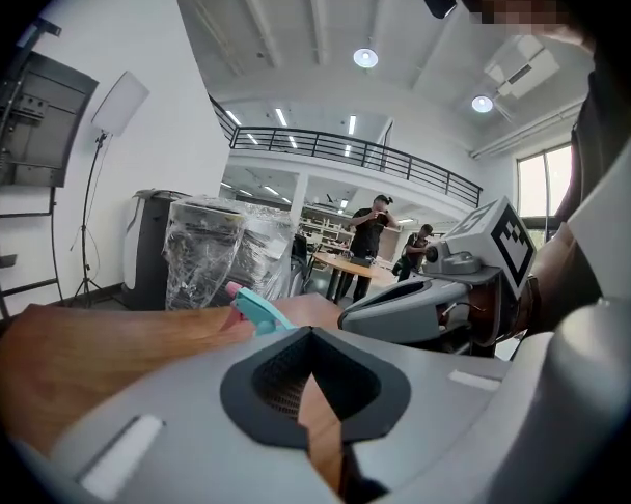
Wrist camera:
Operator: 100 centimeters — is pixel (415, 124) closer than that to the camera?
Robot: Nope
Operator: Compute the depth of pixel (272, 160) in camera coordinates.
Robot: 361 centimeters
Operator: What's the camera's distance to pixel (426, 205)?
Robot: 358 centimeters
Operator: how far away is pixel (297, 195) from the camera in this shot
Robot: 379 centimeters
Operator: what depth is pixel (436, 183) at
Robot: 351 centimeters
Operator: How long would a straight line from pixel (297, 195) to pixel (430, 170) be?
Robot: 370 centimeters
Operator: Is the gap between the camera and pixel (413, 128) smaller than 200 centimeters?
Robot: Nope
